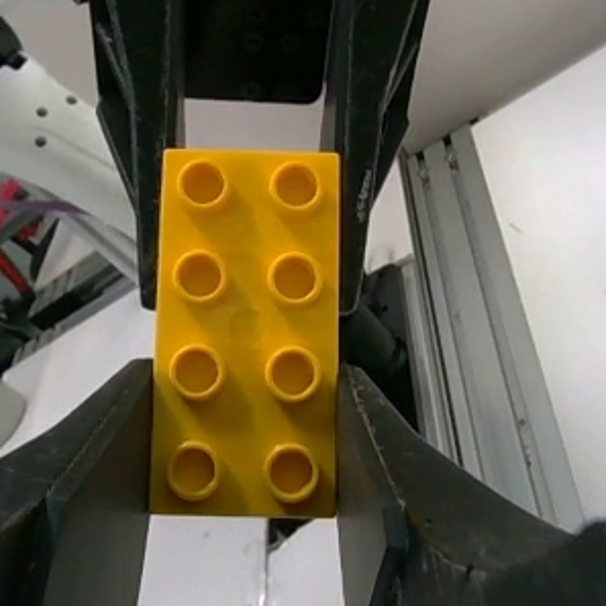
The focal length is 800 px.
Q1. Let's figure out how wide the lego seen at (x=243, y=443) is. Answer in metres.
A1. 0.030 metres

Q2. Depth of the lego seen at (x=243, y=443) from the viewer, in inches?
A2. 5.3 inches

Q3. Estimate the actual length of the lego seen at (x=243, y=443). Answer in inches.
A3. 2.5 inches

